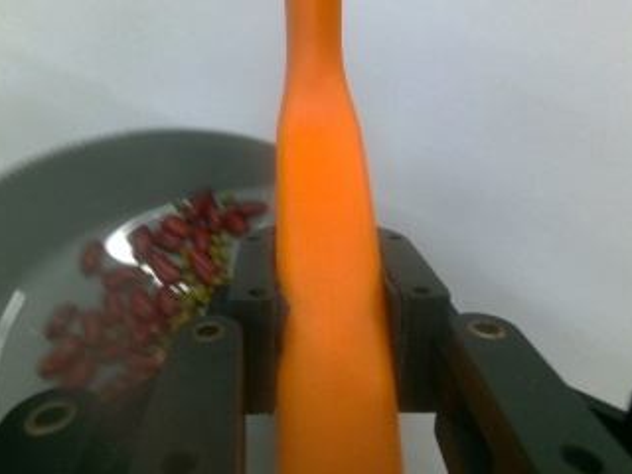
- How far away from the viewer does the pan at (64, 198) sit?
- 167 mm
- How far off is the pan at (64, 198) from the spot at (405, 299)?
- 151 mm
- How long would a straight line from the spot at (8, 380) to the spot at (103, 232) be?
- 66 mm
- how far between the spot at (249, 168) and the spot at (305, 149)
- 74 mm
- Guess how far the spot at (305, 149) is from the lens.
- 124 mm
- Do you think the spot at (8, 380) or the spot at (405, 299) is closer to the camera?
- the spot at (405, 299)
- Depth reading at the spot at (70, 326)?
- 157 mm
